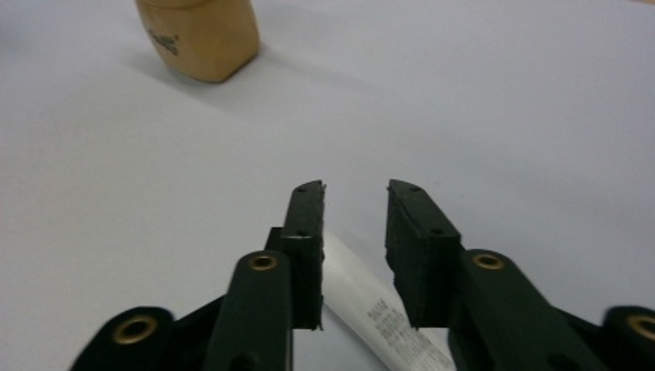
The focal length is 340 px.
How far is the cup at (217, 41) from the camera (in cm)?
23.7
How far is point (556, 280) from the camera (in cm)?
14.9
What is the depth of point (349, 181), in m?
0.190
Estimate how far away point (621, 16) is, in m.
0.254
